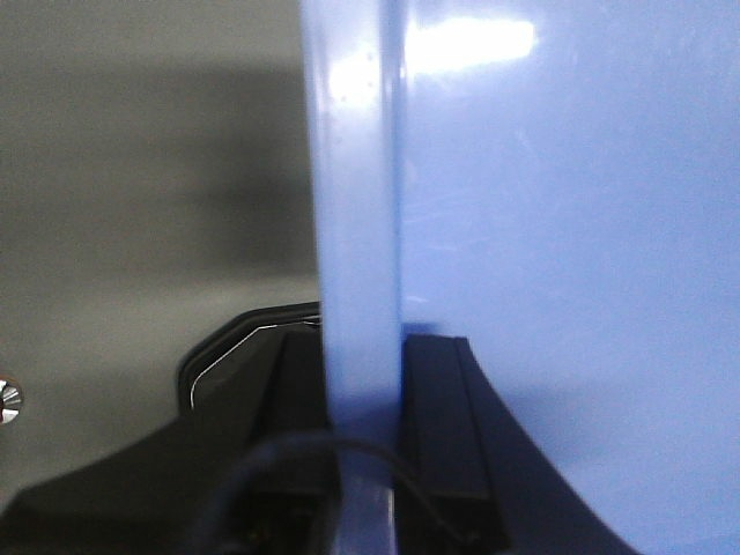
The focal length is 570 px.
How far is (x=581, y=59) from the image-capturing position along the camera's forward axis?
0.427 ft

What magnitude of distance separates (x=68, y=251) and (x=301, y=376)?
2.999ft

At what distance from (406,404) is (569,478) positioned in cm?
10.4

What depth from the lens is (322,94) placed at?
0.08 meters

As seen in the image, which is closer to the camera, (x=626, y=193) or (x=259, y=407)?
(x=259, y=407)

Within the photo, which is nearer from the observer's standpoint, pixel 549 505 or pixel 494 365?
pixel 549 505

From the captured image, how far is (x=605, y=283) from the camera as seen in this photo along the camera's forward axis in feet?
0.49

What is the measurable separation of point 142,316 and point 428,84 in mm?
878

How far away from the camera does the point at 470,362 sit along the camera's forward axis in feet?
0.34

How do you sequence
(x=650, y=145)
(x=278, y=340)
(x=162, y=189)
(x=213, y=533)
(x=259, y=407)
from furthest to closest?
1. (x=162, y=189)
2. (x=650, y=145)
3. (x=278, y=340)
4. (x=259, y=407)
5. (x=213, y=533)

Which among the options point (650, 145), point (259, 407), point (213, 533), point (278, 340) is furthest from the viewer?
point (650, 145)

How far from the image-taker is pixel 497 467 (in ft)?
0.25

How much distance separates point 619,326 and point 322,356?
94 millimetres

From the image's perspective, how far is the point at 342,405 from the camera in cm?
9.4

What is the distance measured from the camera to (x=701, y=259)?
0.16 metres

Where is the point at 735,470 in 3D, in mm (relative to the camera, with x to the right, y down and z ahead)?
(114, 65, 171)

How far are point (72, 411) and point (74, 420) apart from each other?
0.01 meters

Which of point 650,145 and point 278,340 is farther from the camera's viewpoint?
point 650,145

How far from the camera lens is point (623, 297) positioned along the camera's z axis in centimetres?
15.3

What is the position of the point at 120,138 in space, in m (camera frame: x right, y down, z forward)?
(-0.366, -0.177, 0.892)

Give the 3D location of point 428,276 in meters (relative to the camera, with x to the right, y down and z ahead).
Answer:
(0.017, 0.006, 0.136)

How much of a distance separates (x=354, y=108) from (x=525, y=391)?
0.11 metres

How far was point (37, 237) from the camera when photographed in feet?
2.97
